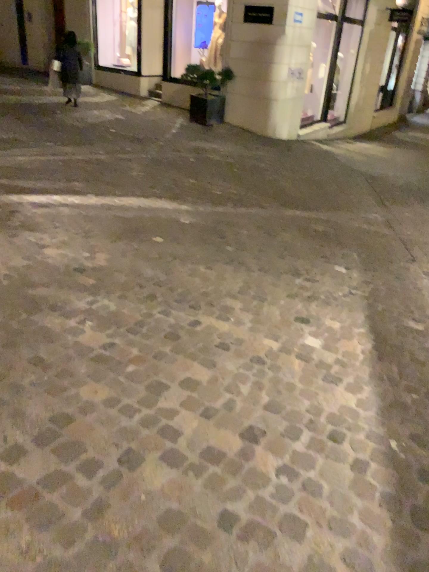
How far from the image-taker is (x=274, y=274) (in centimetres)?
362

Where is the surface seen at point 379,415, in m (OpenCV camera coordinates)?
(0.75, 0.61, 2.14)

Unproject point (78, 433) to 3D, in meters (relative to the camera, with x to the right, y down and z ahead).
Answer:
(-0.51, 0.58, 1.79)

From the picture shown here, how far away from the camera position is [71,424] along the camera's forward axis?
1833mm

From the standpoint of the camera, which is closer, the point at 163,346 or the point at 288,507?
the point at 288,507

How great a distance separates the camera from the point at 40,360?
7.27 ft

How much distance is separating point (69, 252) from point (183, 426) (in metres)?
1.99

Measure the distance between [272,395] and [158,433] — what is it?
0.59 metres

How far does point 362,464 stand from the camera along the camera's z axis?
1824 mm

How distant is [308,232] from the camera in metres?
4.82

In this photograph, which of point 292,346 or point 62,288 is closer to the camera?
point 292,346

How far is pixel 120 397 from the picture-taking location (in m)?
2.03

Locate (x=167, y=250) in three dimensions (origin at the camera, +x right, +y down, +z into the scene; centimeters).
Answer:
(-36, -23, 376)

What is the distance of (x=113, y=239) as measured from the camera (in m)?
3.84

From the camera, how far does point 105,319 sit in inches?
103

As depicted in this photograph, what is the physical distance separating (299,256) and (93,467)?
2.83 meters

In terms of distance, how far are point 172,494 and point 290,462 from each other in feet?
1.56

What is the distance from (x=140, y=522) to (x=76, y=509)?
8.2 inches

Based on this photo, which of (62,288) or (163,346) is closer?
(163,346)

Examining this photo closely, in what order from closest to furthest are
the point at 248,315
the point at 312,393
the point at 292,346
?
1. the point at 312,393
2. the point at 292,346
3. the point at 248,315

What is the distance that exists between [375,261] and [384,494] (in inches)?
112

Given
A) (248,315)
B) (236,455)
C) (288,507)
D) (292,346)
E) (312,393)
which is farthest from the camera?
(248,315)

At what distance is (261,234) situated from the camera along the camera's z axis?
4512 millimetres
